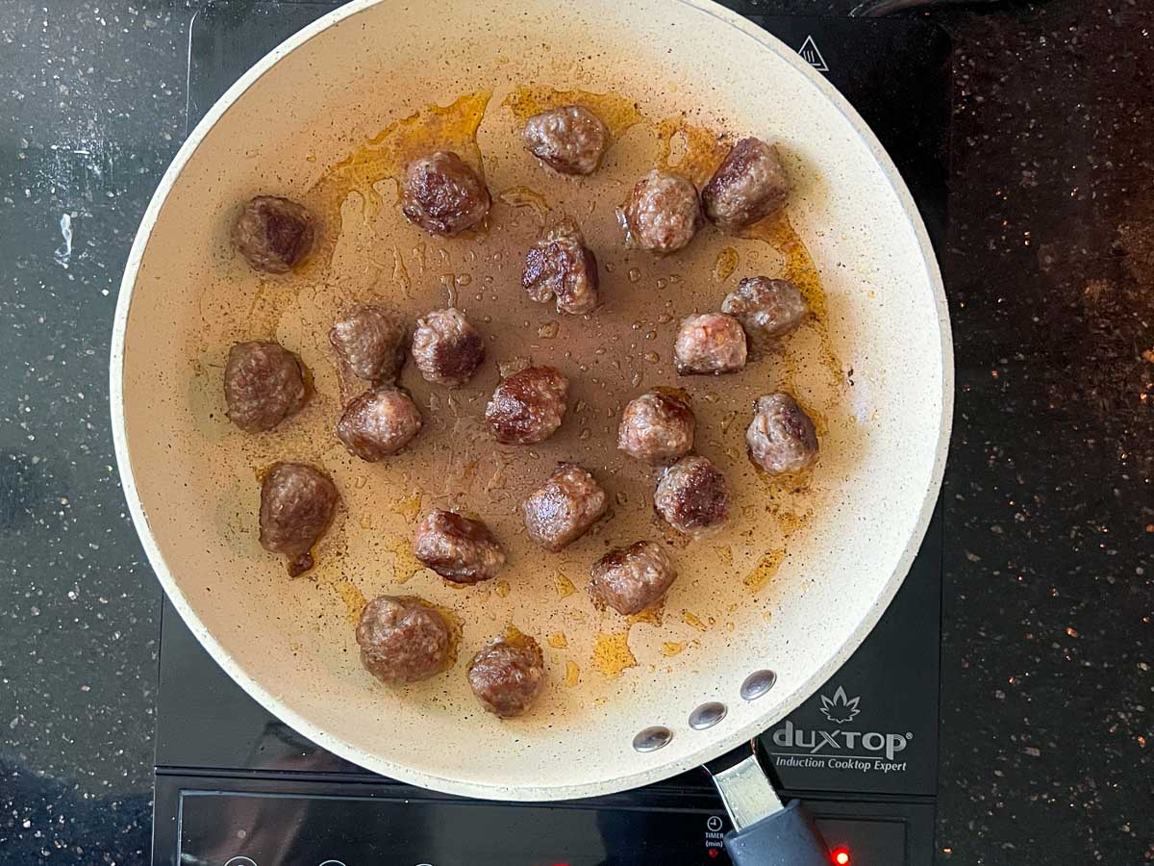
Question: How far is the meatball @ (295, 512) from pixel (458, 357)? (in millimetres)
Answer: 80

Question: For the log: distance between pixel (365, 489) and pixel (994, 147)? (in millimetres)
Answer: 266

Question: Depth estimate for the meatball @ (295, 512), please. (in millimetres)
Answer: 500

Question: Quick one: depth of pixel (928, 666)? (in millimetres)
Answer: 516

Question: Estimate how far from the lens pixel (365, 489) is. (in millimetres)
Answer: 519

